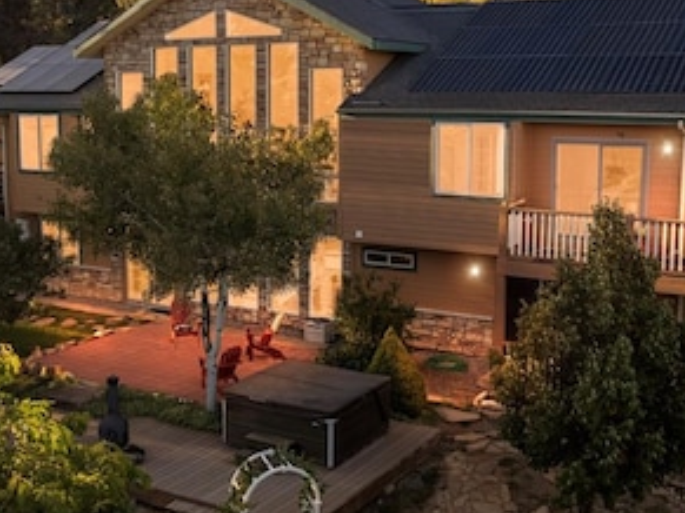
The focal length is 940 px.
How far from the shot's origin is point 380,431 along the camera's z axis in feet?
48.3

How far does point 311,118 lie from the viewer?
64.7 ft

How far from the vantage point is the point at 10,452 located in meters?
7.17

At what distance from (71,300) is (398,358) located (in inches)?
438

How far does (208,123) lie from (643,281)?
24.6 feet

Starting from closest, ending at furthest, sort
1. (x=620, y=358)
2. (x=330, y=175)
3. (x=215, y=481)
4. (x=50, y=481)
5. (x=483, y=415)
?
(x=50, y=481) < (x=620, y=358) < (x=215, y=481) < (x=483, y=415) < (x=330, y=175)

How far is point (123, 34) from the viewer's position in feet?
70.7

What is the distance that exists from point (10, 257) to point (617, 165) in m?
11.5

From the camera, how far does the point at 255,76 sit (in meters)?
20.2

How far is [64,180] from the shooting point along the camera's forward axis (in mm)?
15768

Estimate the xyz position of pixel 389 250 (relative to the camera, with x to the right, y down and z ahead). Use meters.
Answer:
(0.97, -0.14, 19.66)

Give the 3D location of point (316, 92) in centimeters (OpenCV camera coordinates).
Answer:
(-55, -345, 1963)

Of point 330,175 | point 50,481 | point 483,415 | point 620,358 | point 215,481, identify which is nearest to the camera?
point 50,481

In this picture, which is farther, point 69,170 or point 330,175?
point 330,175

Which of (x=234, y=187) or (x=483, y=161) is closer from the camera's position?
(x=234, y=187)

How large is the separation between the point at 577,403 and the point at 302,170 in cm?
634

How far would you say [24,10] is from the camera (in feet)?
190

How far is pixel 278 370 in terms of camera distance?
15415 mm

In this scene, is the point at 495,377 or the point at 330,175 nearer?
the point at 495,377

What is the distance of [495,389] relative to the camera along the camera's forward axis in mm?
12160

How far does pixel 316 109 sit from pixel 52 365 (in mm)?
7414

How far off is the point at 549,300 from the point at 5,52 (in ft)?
169

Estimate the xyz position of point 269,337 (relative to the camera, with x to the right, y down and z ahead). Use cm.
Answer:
(-146, 159, 1872)
